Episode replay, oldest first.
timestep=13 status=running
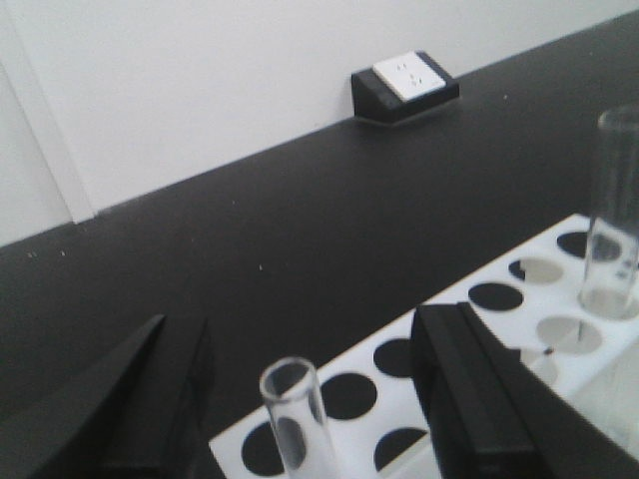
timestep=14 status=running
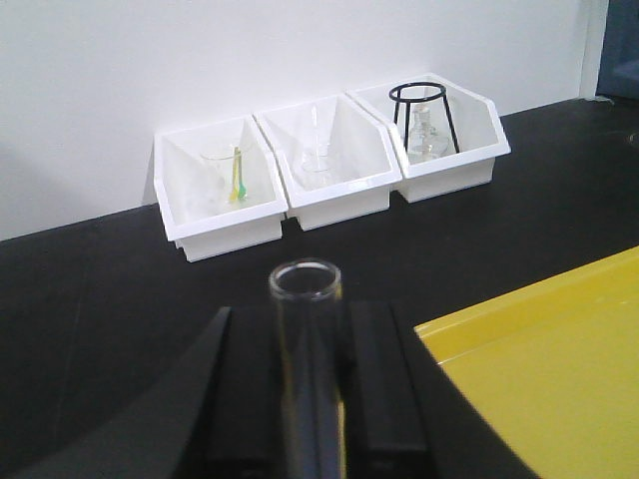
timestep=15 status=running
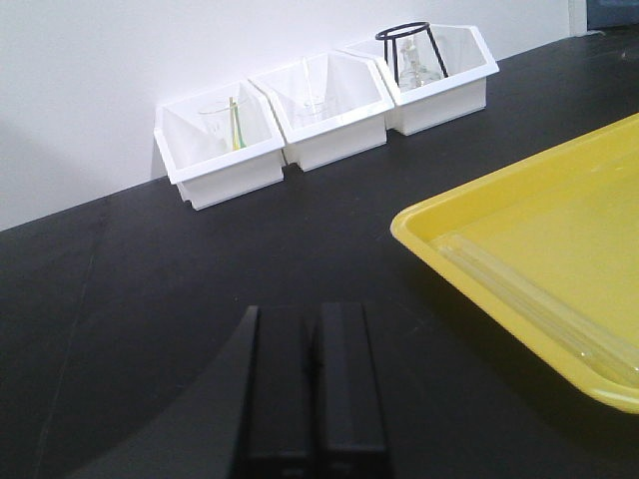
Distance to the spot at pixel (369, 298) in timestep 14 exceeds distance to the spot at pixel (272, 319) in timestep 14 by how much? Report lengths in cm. Just about 44.7cm.
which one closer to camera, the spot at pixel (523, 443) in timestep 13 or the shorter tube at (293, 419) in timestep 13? The spot at pixel (523, 443) in timestep 13 is nearer the lens.
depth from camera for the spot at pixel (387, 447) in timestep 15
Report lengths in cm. Maybe 7.3cm.
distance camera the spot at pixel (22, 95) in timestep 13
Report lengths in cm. Close to 54.2cm.
